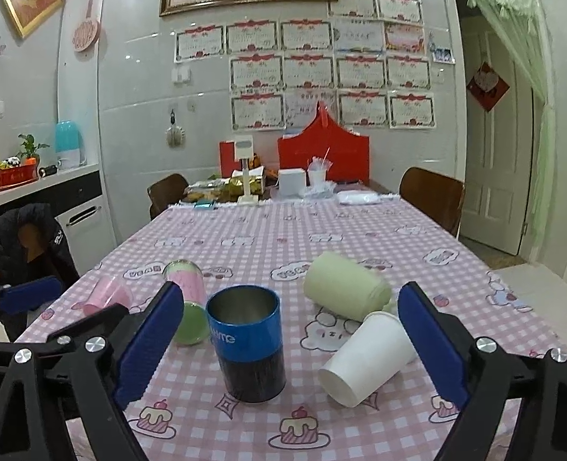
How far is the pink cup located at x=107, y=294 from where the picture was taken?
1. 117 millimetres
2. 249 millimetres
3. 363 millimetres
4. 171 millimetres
3
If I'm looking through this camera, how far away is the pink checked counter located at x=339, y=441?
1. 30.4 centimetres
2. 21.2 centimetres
2
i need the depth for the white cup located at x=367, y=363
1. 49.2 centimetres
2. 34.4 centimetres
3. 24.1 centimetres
3
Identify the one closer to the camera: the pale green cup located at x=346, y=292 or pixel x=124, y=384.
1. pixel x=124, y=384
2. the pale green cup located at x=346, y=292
1
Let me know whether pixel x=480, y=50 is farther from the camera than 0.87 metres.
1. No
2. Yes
2
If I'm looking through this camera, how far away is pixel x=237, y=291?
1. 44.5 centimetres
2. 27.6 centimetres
2
